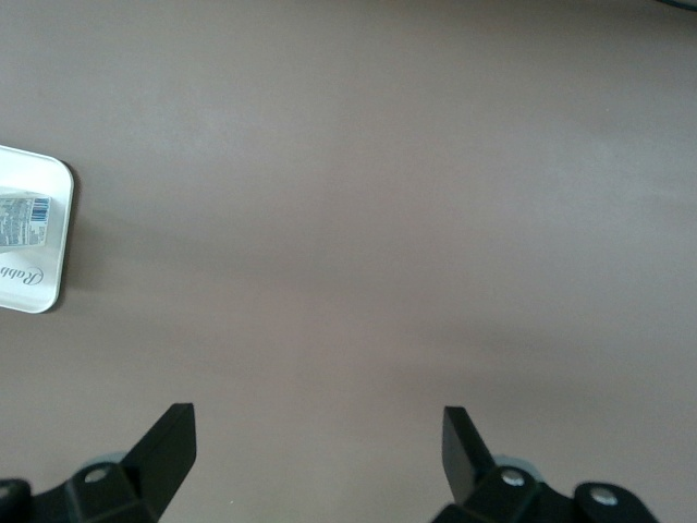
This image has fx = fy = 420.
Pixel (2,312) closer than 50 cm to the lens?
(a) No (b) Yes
(a) No
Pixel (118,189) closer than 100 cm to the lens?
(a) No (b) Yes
(b) Yes
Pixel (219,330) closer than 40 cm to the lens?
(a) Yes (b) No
(b) No
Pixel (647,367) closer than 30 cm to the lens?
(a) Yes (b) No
(b) No
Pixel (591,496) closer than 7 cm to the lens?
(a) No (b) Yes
(a) No
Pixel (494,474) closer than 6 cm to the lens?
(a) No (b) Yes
(a) No
